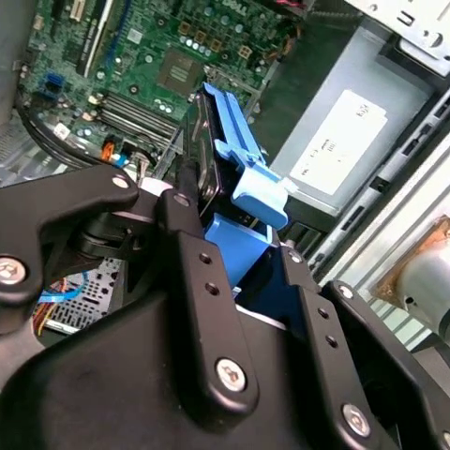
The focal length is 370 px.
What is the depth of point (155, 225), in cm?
10.7
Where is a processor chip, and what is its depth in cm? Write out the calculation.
Location: (181, 72)
Edge pixels: (171, 89), (188, 56)
Size in pixels = √((188 - 171)² + (89 - 56)²) = 37 px
Real size ≈ 3.8 cm
Distance = focal length · real size / size in pixels = 370 · 3.8 / 37 = 38.0 cm
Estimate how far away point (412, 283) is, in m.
0.528
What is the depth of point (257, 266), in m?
0.132
